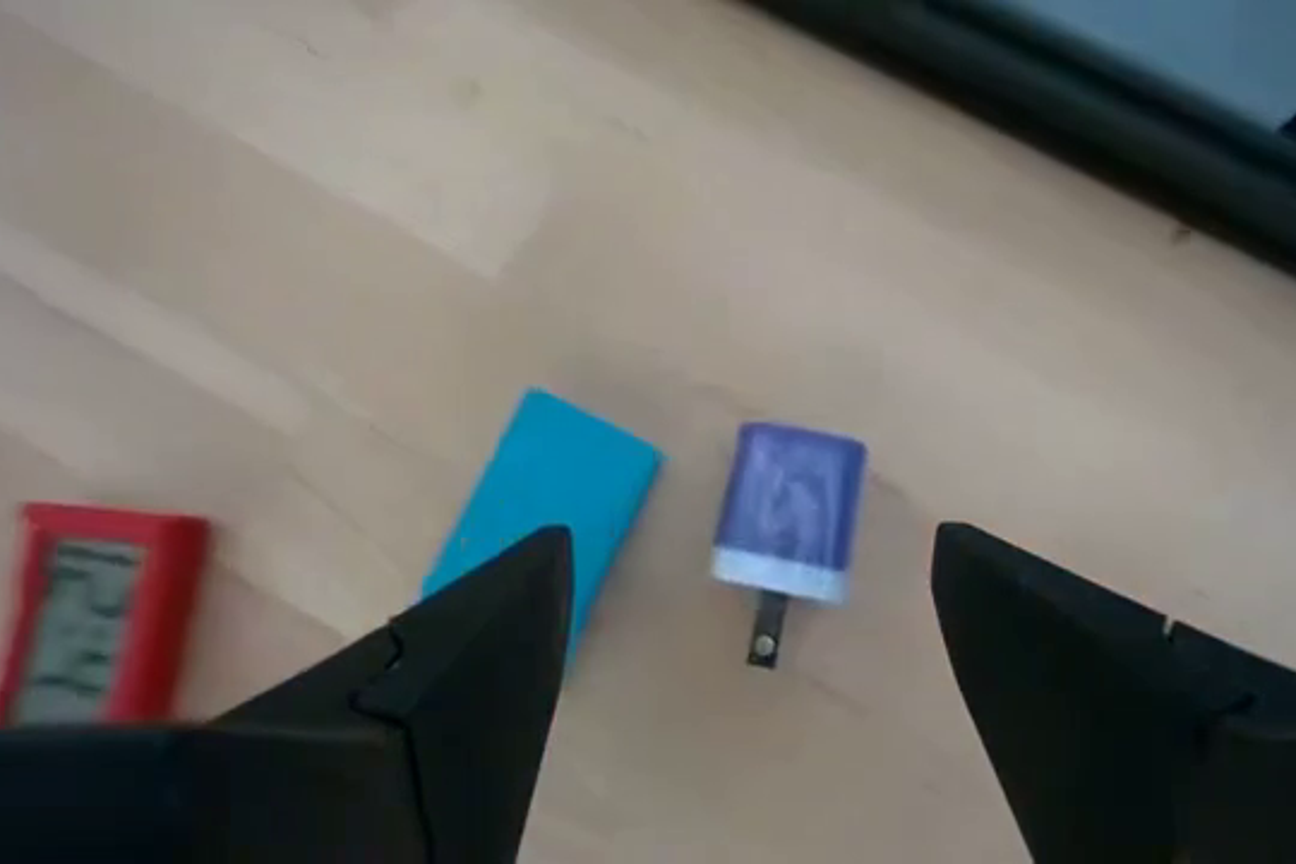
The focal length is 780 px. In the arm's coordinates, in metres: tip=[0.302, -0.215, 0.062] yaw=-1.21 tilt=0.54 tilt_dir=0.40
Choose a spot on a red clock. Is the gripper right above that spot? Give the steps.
Red clock: at (111, 562)
Going straight down, the gripper lands at: (746, 564)
Offset right in the image ≈ -0.142 m
Offset up in the image ≈ 0.000 m
Image right, in the arm's axes = (cos(yaw), sin(yaw)) = (cos(-1.21), sin(-1.21)) = (0.353, -0.936)
Image up, in the arm's axes = (-sin(yaw), cos(yaw)) = (0.936, 0.353)
Move = offset right × image right + offset up × image up = -0.142 × (0.353, -0.936) + 0.000 × (0.936, 0.353) = (-0.050, 0.133) m
New position = tip + move = (0.302, -0.215) + (-0.050, 0.133) = (0.252, -0.082) m
Length of the move = √((-0.050)² + 0.133²) = 0.142 m
Lined up (within 0.02 m)? 0.142 ≥ 0.02, so no
